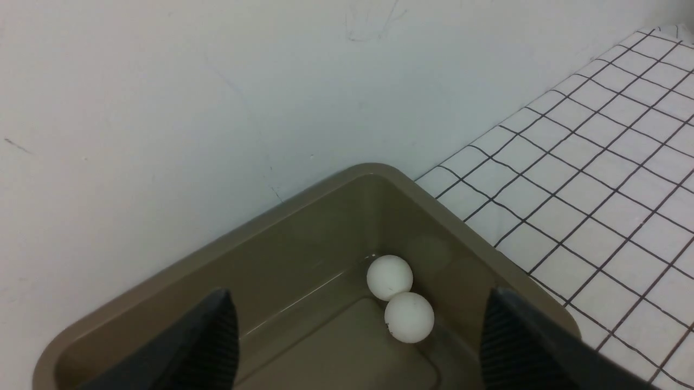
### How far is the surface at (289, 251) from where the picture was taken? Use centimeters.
About 40.7 centimeters.

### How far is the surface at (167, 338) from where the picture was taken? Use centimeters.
About 9.0 centimeters.

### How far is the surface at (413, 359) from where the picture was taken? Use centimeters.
About 39.6 centimeters.

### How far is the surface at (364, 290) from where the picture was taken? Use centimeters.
About 44.2 centimeters.

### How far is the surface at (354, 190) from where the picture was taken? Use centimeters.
About 41.8 centimeters.

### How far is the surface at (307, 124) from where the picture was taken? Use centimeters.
About 38.4 centimeters.

